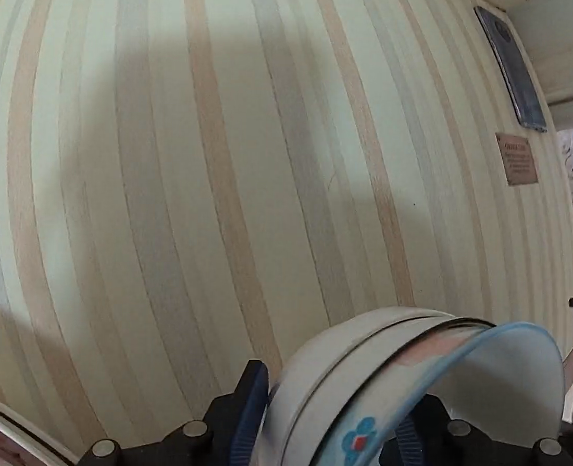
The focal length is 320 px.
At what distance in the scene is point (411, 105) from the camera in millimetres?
182

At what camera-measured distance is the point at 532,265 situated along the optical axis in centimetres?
22.2

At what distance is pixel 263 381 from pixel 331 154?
11.1 centimetres

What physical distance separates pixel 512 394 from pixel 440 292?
0.09 metres

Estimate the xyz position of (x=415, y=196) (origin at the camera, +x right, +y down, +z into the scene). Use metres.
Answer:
(0.074, -0.023, 0.174)

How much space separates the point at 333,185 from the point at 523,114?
24.4cm

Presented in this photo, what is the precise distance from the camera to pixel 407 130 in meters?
0.18

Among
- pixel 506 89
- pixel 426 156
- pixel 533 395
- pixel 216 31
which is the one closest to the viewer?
pixel 533 395

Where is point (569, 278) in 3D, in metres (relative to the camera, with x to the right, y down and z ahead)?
(0.326, 0.039, 0.260)

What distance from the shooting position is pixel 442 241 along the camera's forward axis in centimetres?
17.8

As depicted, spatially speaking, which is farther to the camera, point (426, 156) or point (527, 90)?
point (527, 90)

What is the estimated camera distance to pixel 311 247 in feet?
0.48

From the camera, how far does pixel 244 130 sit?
14.2 cm

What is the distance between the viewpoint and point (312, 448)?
0.06m

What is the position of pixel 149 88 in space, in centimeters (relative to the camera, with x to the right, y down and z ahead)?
(-6.4, -6.8, 12.8)

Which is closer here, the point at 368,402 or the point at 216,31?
the point at 368,402

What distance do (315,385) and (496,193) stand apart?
21.1 cm

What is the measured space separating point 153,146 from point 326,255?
9.4 cm

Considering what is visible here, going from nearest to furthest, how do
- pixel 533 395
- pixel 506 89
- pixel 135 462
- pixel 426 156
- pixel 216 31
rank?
pixel 135 462 → pixel 533 395 → pixel 216 31 → pixel 426 156 → pixel 506 89

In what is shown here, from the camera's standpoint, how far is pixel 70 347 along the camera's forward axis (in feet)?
0.34

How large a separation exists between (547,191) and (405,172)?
0.21 m

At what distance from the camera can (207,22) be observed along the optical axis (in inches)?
5.50

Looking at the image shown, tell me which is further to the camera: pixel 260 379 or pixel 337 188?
pixel 337 188
